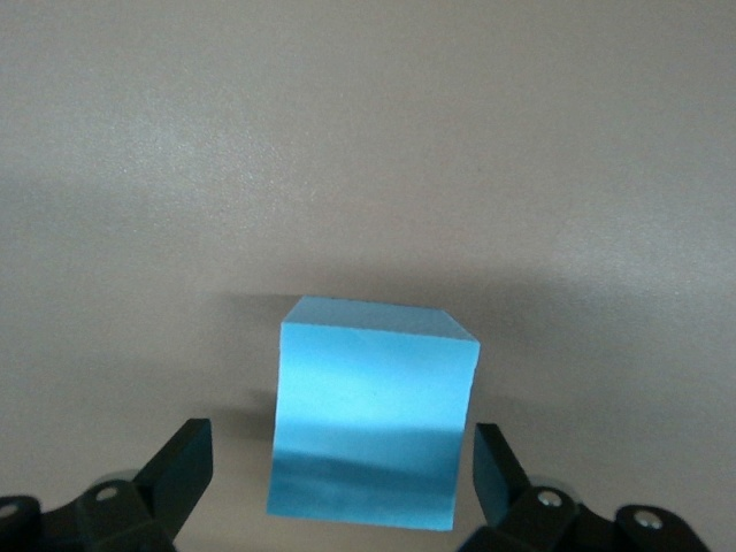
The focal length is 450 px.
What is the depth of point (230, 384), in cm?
19.0
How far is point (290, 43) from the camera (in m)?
0.179
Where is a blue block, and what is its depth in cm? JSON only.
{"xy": [376, 374], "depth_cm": 12.9}
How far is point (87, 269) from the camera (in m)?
0.183
